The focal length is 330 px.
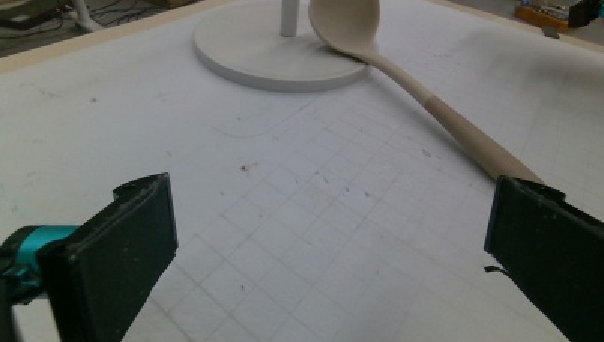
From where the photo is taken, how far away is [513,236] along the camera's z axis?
3.36 inches

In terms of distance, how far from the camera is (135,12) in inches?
79.75

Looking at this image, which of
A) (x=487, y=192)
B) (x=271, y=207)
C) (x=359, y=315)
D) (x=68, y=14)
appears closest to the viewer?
(x=359, y=315)

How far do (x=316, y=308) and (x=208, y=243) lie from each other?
0.233ft

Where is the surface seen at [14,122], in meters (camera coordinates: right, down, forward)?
(-0.221, -0.038, 0.246)

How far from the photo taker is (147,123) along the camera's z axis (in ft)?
0.85

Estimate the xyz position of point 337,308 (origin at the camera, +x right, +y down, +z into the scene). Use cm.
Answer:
(1.8, 7.1, 17.0)

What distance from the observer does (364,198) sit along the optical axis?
225 mm

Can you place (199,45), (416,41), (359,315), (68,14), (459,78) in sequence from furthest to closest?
(68,14) → (416,41) → (459,78) → (199,45) → (359,315)

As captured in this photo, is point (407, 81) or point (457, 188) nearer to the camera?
point (457, 188)

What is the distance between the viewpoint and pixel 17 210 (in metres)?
0.19

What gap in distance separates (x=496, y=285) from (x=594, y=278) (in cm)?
14.2

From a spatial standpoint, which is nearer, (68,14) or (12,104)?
(12,104)

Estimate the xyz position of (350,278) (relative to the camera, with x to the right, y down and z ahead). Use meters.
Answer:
(0.027, 0.060, 0.182)

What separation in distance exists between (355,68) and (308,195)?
0.17 metres

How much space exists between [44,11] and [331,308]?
7.451 feet

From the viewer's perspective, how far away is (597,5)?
0.32 m

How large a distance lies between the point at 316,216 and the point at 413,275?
0.07m

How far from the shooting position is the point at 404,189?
23.5 centimetres

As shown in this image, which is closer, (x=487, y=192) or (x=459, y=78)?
(x=487, y=192)

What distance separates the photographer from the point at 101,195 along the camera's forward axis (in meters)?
0.20

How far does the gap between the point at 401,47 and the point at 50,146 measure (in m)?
0.38

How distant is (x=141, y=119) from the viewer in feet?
0.86
